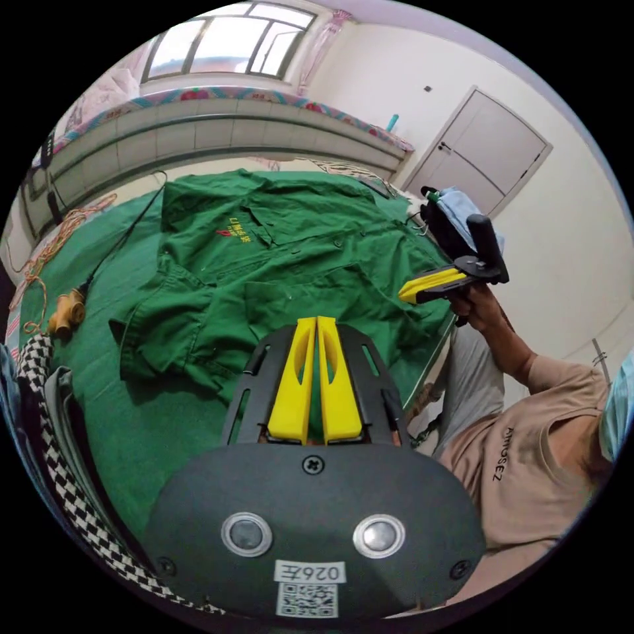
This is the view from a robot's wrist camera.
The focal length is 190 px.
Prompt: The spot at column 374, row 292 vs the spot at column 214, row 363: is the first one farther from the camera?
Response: yes

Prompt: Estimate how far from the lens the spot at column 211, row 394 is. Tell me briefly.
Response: 22.5 cm, roughly.

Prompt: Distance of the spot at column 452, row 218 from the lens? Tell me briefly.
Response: Maybe 62.7 cm.

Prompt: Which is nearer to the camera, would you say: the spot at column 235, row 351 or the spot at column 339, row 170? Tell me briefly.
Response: The spot at column 235, row 351, I think.

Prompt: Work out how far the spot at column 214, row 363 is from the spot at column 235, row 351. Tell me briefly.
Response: They're about 3.4 cm apart.

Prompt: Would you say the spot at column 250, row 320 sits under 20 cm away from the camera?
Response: no

